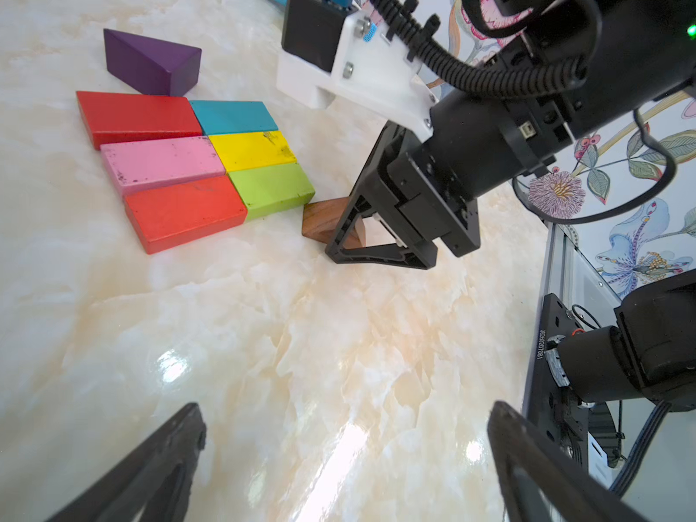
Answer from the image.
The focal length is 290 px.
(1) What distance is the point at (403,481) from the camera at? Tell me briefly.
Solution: The depth of the point at (403,481) is 19 centimeters.
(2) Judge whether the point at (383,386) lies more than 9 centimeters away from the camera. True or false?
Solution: True.
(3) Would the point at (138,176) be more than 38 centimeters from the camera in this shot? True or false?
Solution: False.
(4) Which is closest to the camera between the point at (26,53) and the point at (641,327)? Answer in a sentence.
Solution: The point at (26,53) and the point at (641,327) differ in depth, and the closer of them is the point at (26,53).
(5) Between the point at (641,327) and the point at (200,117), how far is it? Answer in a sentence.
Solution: The 3D distance between the point at (200,117) and the point at (641,327) comes to 39 centimeters.
